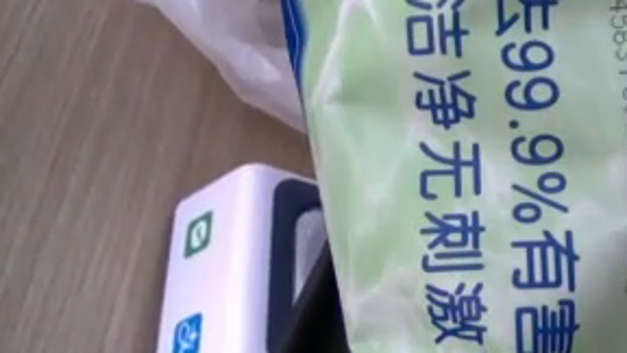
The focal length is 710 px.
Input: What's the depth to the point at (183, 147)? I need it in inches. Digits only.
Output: 14.0
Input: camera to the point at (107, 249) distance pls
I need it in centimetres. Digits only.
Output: 30.7
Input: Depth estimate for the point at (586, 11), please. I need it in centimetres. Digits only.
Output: 6.8
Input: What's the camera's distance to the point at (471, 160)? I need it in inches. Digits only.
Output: 2.7
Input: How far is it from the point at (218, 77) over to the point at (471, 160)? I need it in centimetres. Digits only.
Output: 32.9
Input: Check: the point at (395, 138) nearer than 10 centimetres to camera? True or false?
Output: True.
